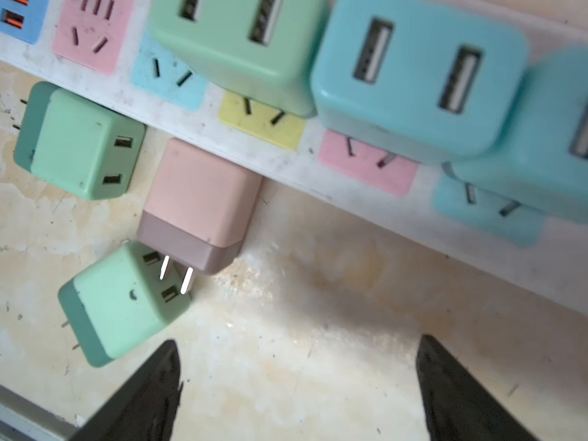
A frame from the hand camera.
Seen from the camera, would moving rightward make the gripper's sideways miss of the white power strip worse? no
From the camera's view, which side of the gripper is the white power strip not on, right or left? left
If the rule is 'grab the green plug at column 238, row 15 unless it is farther from the camera than the pink plug at column 201, row 203', should the green plug at column 238, row 15 be grabbed? yes
For the green plug at column 238, row 15 and the pink plug at column 201, row 203 to be equally far from the camera by moving only the green plug at column 238, row 15, should the green plug at column 238, row 15 go away from the camera or toward the camera? away from the camera
